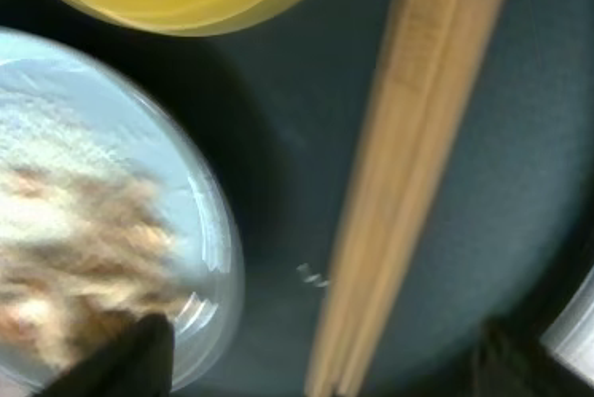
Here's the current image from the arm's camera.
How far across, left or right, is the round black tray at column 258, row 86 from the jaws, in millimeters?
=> Left by 25mm
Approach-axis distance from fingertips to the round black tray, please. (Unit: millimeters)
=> 125mm
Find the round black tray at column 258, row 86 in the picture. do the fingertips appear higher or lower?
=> Lower
